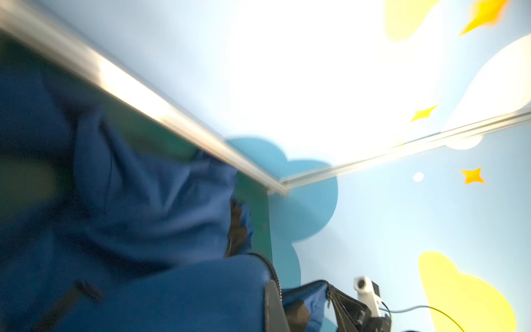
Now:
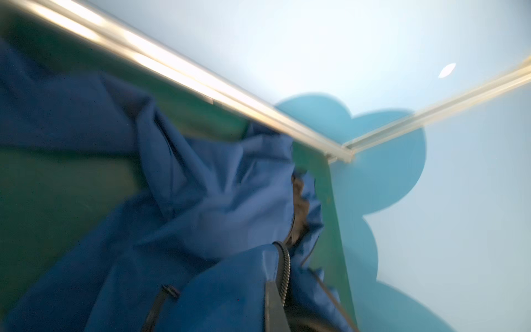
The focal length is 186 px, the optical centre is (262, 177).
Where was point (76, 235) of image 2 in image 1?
out of view
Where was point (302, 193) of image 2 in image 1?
[240, 220]
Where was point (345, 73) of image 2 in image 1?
[284, 125]
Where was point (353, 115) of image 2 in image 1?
[288, 159]
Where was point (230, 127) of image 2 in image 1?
[178, 149]
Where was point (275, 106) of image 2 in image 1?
[225, 139]
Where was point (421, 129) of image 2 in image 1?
[335, 177]
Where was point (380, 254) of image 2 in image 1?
[301, 279]
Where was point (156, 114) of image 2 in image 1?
[102, 123]
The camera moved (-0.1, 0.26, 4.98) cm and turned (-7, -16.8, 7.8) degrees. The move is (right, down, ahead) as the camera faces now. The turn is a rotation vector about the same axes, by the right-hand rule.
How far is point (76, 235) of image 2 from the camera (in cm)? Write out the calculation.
In image 1: out of view, so can't triangulate
Depth by eye ≈ 24.6 cm
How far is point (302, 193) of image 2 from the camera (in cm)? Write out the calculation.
In image 1: (240, 220)
Lens distortion: small
Corrected for the turn = (240, 220) rotated by (7, 16.8, -7.8) degrees = (299, 196)
Shift in x = 299 − 302 = -3 px, too small to triangulate
Depth by eye ≈ 52.7 cm
